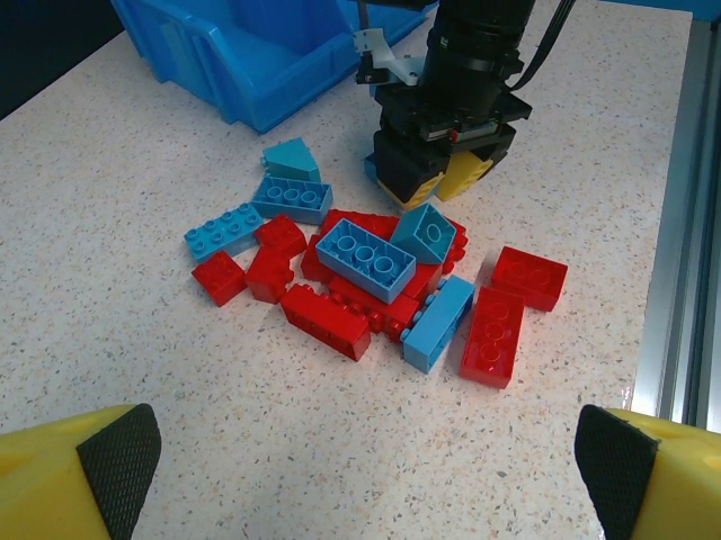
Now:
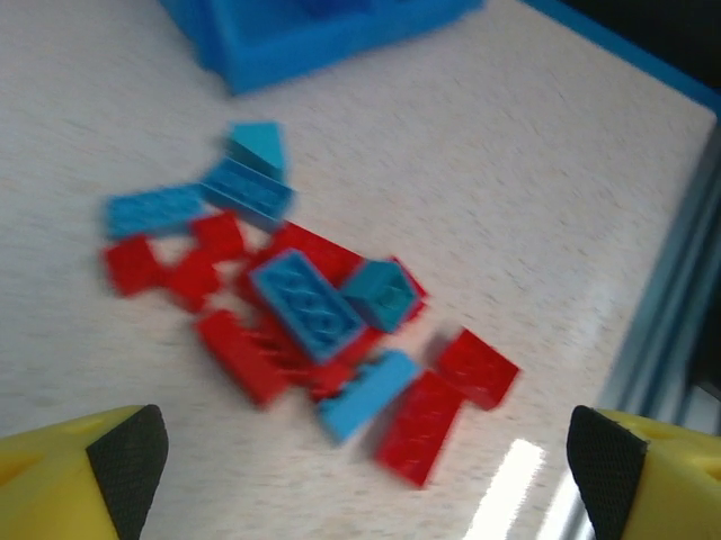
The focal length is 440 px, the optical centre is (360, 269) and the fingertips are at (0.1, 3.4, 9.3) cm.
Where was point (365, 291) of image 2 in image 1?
[409, 232]
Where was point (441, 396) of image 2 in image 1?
[501, 304]
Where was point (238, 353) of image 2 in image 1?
[321, 313]
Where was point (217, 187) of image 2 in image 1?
[267, 200]
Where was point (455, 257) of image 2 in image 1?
[481, 199]
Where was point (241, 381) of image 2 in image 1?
[330, 339]
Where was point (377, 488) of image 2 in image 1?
[471, 396]
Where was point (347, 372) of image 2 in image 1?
[416, 305]
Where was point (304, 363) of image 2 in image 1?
[378, 306]
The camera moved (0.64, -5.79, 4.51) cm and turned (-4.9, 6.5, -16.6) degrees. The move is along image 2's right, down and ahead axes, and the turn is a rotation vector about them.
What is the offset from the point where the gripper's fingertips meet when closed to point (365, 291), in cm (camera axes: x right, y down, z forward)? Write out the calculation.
Match in image 1: (409, 232)
Lens distortion: small
Corrected for the turn = (409, 232) rotated by (4.9, -6.5, 16.6) degrees = (374, 203)
Shift in y = 203 - 291 = -88 px
Pixels from centre = 203 - 269 = -66 px
Depth = (focal length * move down - pixels from centre * move ahead) / shift = (440 * (-5.79) - (-66) * 4.51) / (-88) = (-2547.6 - (-297.66)) / (-88) = -2249.94 / (-88) = 25.6 cm
Right of the camera = (x - centre x) * depth / focal length = (365 - 360) * 25.6 / 440 = 0.3 cm
Down from the camera = (y - centre y) * depth / focal length = (291 - 269) * 25.6 / 440 = 1.3 cm
From the fingertips = (right, down, depth) - fingertips = (0.3, 1.3, 25.6) - (0.1, 3.4, 9.3) = (0.2, -2.1, 16.3) cm
Between the fingers? no
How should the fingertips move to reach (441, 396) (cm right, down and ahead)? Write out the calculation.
Match in image 1: (501, 304)
Lens distortion: small
Corrected for the turn = (501, 304) rotated by (4.9, -6.5, 16.6) degrees = (438, 297)
Shift in y = 297 - 396 = -99 px
Pixels from centre = 297 - 269 = 28 px
Depth = (focal length * move down - pixels from centre * move ahead) / shift = (440 * (-5.79) - 28 * 4.51) / (-99) = (-2547.6 - 126.28) / (-99) = -2673.88 / (-99) = 27.0 cm
Right of the camera = (x - centre x) * depth / focal length = (441 - 360) * 27.0 / 440 = 5.0 cm
Down from the camera = (y - centre y) * depth / focal length = (396 - 269) * 27.0 / 440 = 7.8 cm
From the fingertips = (right, down, depth) - fingertips = (5.0, 7.8, 27.0) - (0.1, 3.4, 9.3) = (4.9, 4.4, 17.7) cm
Between the fingers? no
